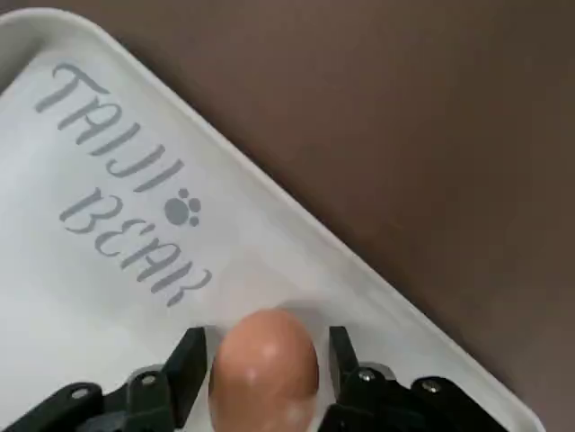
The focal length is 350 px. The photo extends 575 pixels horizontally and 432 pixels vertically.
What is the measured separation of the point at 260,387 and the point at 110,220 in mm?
92

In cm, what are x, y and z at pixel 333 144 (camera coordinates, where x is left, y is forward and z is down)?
(-2.1, 15.9, -3.3)

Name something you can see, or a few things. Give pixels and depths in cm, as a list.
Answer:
- egg [264, 364]: 12.5 cm

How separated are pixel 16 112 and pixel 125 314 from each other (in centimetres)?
9.5

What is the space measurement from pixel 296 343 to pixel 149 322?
68 millimetres

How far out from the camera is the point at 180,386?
0.115m

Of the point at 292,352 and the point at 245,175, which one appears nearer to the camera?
the point at 292,352

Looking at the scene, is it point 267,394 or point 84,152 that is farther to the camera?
point 84,152

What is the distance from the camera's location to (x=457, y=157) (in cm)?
16.6

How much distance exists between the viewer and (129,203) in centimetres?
14.8

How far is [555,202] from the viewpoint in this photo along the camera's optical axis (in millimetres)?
172

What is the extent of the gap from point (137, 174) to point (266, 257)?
0.218 feet

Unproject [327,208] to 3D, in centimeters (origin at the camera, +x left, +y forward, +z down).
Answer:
(-1.8, 16.1, -0.4)

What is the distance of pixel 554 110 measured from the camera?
0.169m

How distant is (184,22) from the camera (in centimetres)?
14.9

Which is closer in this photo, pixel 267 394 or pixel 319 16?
pixel 267 394

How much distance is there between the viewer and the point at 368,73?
0.159 metres

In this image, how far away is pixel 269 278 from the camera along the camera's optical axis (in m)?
0.157
